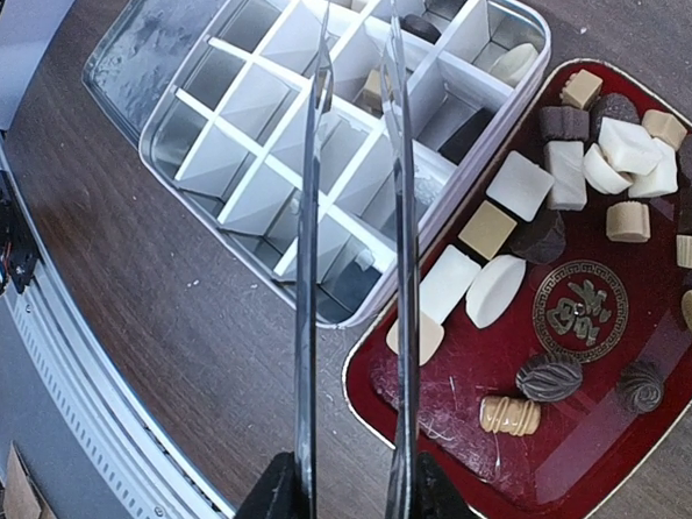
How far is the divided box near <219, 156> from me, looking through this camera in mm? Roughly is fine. roughly 228 mm
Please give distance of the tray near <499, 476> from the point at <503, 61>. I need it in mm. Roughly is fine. roughly 232 mm
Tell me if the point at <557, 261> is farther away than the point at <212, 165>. no
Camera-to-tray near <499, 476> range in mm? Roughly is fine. roughly 193 mm
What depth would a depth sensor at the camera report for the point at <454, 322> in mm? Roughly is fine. roughly 206 mm
